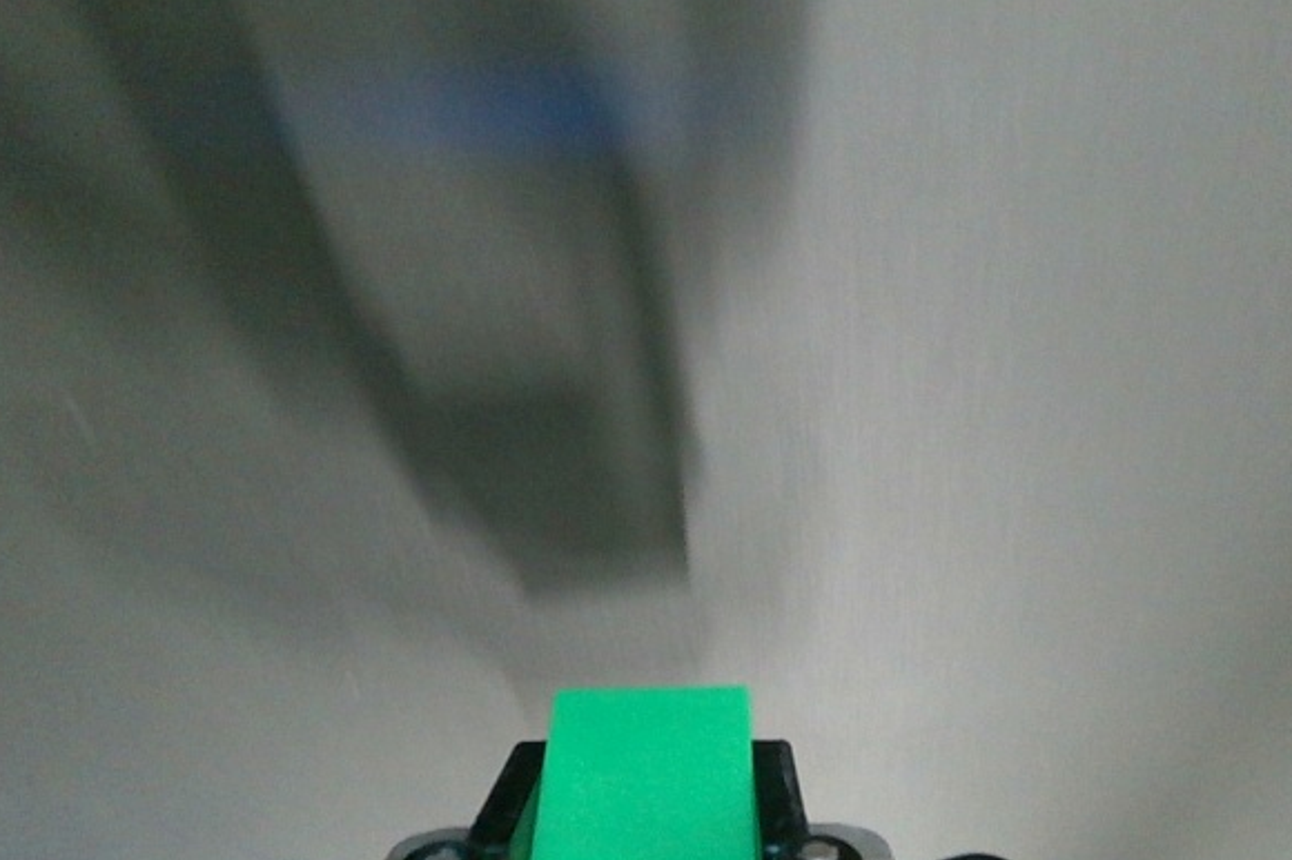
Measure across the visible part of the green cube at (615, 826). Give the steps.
True size: about 3.3 cm
Edge pixels: (538, 828), (757, 823)
Size in pixels = sqrt((757 - 538)^2 + (828 - 823)^2) = 219 px
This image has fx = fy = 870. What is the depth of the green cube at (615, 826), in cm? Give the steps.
Distance from the camera = focal length * true size / size in pixels = 870 * 3.3 / 219 = 13.1 cm
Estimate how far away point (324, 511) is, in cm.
15.9
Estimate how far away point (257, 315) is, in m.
0.13
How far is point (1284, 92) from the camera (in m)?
0.12
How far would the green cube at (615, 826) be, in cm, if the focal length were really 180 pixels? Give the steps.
Distance from the camera = focal length * true size / size in pixels = 180 * 3.3 / 219 = 2.7 cm
